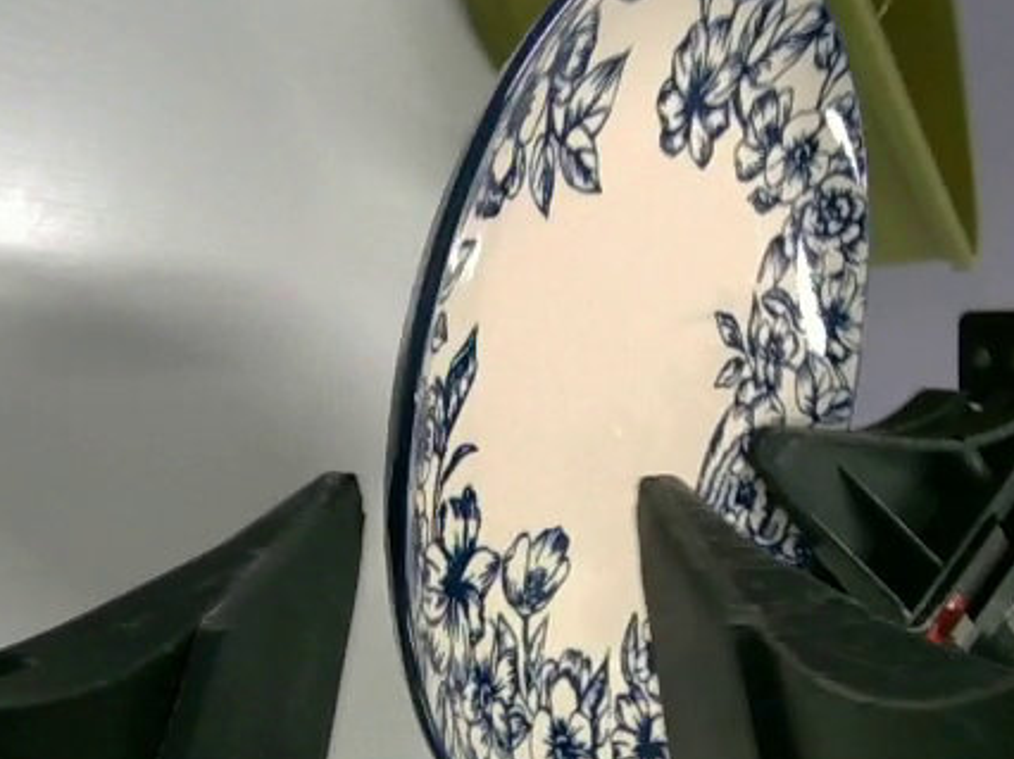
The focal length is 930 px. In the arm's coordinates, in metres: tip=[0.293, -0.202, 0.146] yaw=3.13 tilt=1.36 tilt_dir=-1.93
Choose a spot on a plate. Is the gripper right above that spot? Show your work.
Plate: at (639, 293)
Spot straight below the gripper: (420, 499)
Gap right in the image ≈ 0.072 m
Gap up in the image ≈ 0.060 m
Image right, in the arm's axes = (cos(yaw), sin(yaw)) = (cos(3.13), sin(3.13)) = (-1.000, 0.012)
Image up, in the arm's axes = (-sin(yaw), cos(yaw)) = (-0.012, -1.000)
Move = gap right × image right + gap up × image up = 0.072 × (-1.000, 0.012) + 0.060 × (-0.012, -1.000) = (-0.073, -0.059) m
Target = tip + move = (0.293, -0.202) + (-0.073, -0.059) = (0.220, -0.261) m
Distance to move = √((-0.073)² + (-0.059)²) = 0.094 m
Lined up (within 0.02 m)? 0.094 ≥ 0.02, so no
